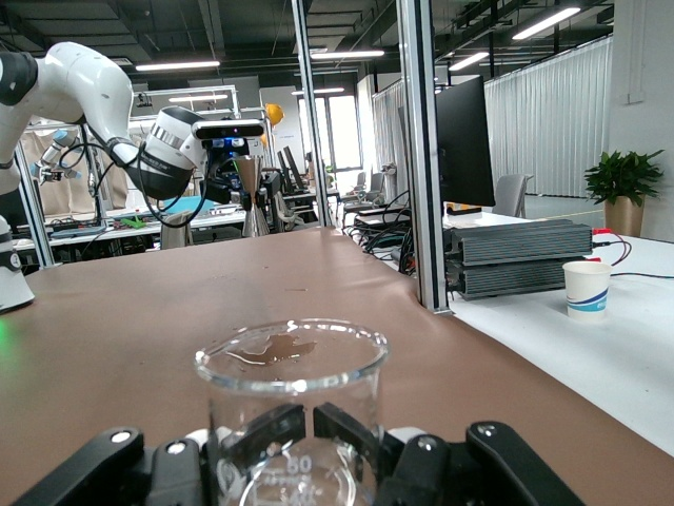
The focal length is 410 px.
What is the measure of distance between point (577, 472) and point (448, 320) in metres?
0.34

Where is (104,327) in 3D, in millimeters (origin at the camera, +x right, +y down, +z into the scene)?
(-489, 151, 842)

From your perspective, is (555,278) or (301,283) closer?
(555,278)

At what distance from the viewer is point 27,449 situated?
1.503 ft

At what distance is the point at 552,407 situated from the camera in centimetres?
43.0

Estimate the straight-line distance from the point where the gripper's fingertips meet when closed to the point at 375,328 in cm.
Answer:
52.6

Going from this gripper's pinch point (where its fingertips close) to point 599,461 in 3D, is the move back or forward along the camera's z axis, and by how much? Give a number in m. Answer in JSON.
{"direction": "forward", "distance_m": 0.188}

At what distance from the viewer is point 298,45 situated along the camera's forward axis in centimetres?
169.6

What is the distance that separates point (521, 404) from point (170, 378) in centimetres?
46.7

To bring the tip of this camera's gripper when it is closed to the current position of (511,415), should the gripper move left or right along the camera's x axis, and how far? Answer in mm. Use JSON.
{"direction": "right", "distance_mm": 191}

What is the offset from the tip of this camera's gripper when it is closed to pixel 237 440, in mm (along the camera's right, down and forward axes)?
(-14, -15, -67)

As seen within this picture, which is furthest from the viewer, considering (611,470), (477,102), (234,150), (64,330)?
(477,102)

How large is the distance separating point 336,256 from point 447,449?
3.731 ft

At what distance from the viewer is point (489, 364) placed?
0.53 m

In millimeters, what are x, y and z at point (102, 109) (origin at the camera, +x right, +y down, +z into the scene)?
(-434, -267, 740)

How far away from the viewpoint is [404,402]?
1.544ft

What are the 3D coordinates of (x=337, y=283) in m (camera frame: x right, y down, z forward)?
(-0.004, 0.067, 0.964)

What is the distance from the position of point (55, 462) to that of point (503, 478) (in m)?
0.51

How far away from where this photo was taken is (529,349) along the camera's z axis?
0.58m

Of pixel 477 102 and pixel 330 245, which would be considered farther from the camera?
pixel 330 245

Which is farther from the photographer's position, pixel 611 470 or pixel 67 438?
pixel 67 438

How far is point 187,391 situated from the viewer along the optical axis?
0.55 m

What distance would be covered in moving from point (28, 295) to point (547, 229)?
50.00 inches

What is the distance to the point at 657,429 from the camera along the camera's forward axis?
395 mm

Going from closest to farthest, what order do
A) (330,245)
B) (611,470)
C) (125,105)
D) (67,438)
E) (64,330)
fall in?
1. (611,470)
2. (67,438)
3. (125,105)
4. (64,330)
5. (330,245)

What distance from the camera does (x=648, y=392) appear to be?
454 millimetres

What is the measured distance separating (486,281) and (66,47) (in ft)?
3.05
